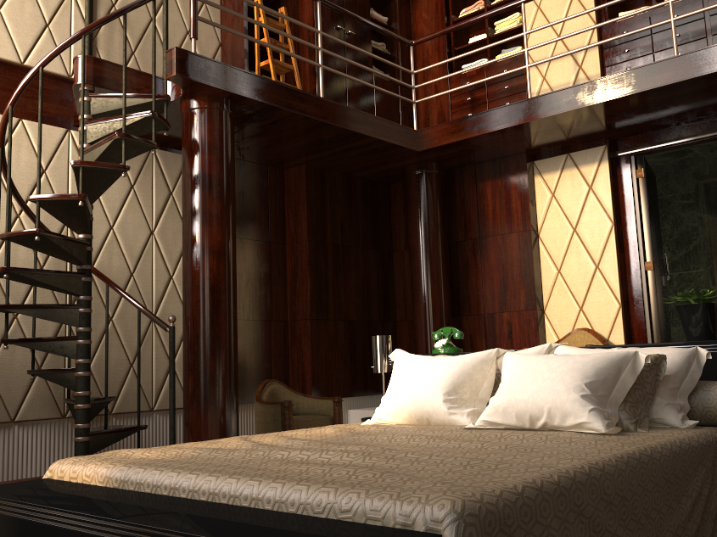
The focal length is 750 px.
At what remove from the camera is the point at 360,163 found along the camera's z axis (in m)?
5.94

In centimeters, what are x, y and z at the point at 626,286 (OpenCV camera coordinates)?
(193, 13, 544)

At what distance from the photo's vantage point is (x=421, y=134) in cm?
567

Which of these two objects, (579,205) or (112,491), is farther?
(579,205)

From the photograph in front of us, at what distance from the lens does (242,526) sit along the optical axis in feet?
4.63

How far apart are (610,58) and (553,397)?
3.93m

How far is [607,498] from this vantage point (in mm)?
1701

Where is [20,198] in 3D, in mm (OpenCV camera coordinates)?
(-1889, -394, 4194)

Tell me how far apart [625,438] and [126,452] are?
1471 millimetres

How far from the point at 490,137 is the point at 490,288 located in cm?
123

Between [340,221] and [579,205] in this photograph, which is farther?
[340,221]

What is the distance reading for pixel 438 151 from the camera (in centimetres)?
569

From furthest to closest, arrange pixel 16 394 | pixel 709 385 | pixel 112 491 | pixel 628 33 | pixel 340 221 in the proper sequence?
pixel 340 221
pixel 628 33
pixel 16 394
pixel 709 385
pixel 112 491

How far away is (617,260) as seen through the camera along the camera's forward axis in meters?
5.37

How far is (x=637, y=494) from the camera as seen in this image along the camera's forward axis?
1834 millimetres

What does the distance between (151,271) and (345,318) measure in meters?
1.69

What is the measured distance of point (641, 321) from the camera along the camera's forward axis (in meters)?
5.35

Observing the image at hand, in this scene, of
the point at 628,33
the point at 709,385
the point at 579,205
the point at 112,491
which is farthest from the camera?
the point at 579,205

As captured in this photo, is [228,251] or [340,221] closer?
[228,251]

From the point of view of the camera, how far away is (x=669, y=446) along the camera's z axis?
6.79 ft

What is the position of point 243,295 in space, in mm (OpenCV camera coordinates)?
(-849, 201, 5573)

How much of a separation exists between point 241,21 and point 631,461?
4621 mm

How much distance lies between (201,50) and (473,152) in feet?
7.13
